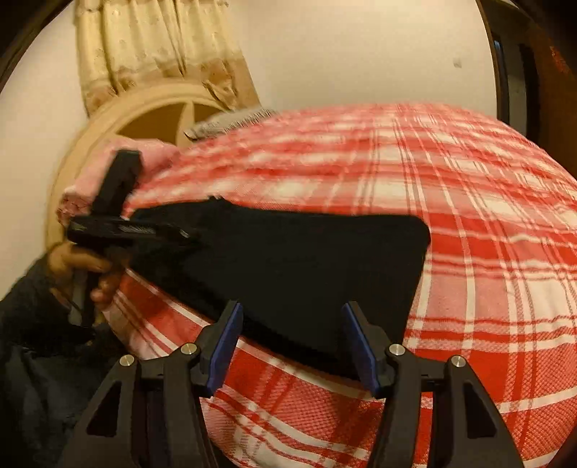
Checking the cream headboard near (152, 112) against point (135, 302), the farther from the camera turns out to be the cream headboard near (152, 112).
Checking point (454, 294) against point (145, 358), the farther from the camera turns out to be point (145, 358).
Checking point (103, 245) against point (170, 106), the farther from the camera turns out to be point (170, 106).
